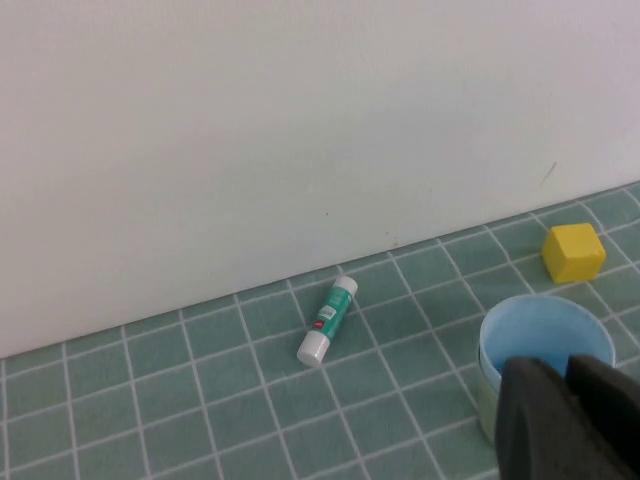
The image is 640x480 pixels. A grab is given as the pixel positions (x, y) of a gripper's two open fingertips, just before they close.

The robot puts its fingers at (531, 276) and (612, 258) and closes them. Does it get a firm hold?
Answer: Yes

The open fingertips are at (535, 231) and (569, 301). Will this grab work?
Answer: No

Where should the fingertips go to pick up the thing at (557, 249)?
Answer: [[523, 270], [612, 249]]

